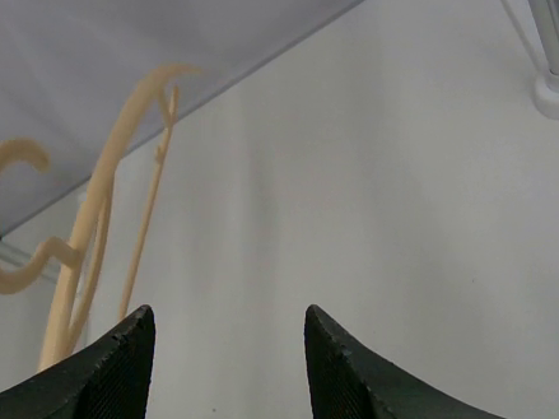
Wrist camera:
Pixel (231, 162) sits 742 mm from the camera.
The distance between the lens and pixel (247, 170) is 715 mm.
Pixel (467, 80) lies at roughly 585 mm from the camera.
Pixel (467, 80) and pixel (531, 366) are 320 mm apart.
Ranking pixel (515, 139) and pixel (54, 15) by depth, the farther comes out as pixel (54, 15).
